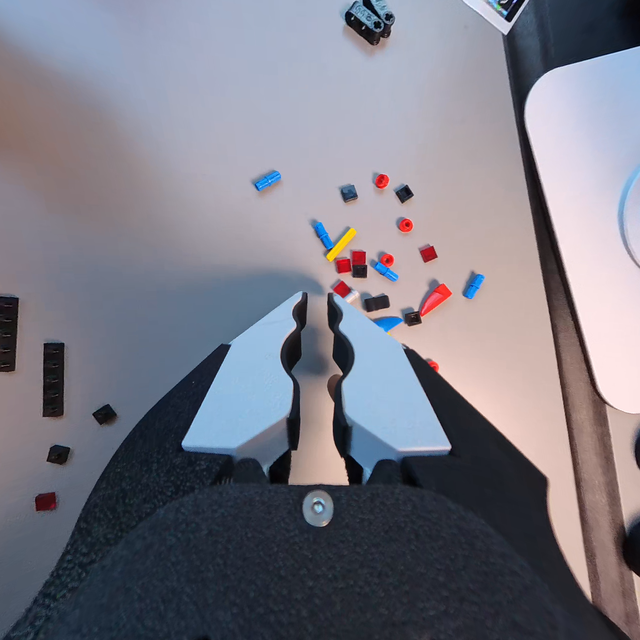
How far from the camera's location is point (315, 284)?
16.1 cm

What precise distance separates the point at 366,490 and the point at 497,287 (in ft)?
0.543

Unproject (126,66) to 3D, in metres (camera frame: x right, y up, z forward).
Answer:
(-0.107, 0.141, 0.149)

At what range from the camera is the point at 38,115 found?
0.477 feet

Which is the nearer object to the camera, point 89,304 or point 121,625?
point 121,625

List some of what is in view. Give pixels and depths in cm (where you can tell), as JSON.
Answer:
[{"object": "red square tile", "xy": [341, 288]}, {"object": "grey table", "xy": [173, 173], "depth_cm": 15.2}]

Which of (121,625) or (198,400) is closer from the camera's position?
(121,625)

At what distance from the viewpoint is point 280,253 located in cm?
15.9

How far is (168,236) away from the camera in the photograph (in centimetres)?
15.3

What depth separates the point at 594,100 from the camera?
0.169 m

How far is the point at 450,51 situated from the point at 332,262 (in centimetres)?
14.9

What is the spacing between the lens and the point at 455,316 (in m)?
0.168

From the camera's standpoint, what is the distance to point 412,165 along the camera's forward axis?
16.4 centimetres

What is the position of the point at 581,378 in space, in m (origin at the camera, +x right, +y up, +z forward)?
(0.172, -0.038, 0.176)

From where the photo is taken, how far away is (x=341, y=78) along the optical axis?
0.160m

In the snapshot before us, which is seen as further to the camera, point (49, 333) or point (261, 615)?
point (49, 333)

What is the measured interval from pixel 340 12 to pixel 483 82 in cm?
9.6

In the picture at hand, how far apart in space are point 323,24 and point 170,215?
0.144 m
